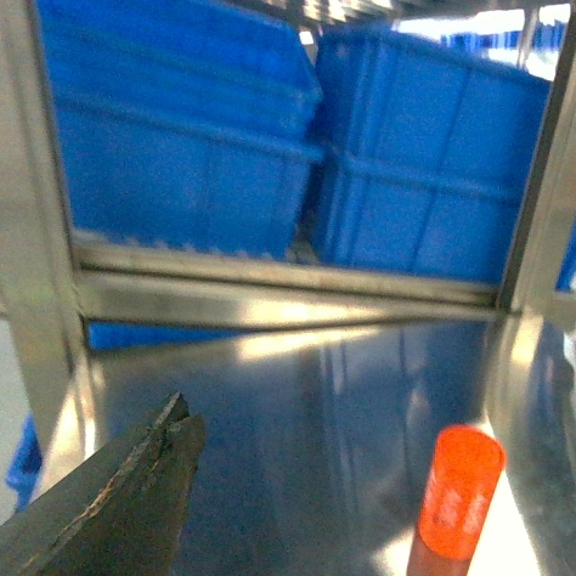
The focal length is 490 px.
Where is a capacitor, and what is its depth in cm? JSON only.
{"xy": [462, 491], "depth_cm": 32.2}
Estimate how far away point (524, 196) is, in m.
0.683
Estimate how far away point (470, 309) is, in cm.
75.2
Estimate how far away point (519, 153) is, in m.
0.703
